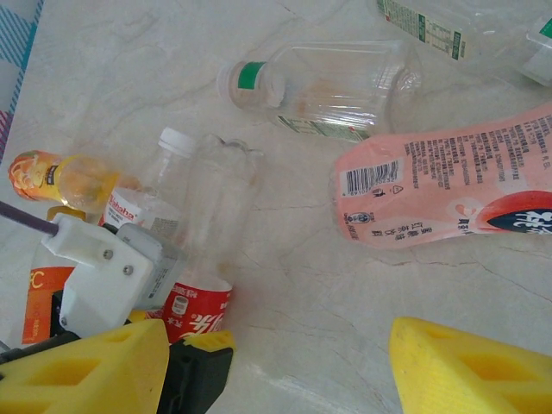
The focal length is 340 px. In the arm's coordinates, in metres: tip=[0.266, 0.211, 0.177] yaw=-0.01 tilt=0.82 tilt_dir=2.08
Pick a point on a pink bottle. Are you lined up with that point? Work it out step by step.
Pink bottle: pixel (448, 190)
Spot straight below the gripper: (389, 304)
Offset right in the picture ≈ 0.045 m
Offset up in the picture ≈ 0.059 m
Picture right, in the arm's axes = (cos(yaw), sin(yaw)) = (cos(-0.01), sin(-0.01)) = (1.000, -0.010)
Picture up, in the arm's axes = (-sin(yaw), cos(yaw)) = (0.010, 1.000)
Move = offset right · picture right + offset up · picture up = 0.045 · (1.000, -0.010) + 0.059 · (0.010, 1.000) = (0.046, 0.059) m
Goal = tip + move = (0.266, 0.211) + (0.046, 0.059) = (0.312, 0.270) m
Length of the move = √(0.046² + 0.059²) = 0.075 m
Lined up (within 0.02 m)? 0.075 ≥ 0.02, so no
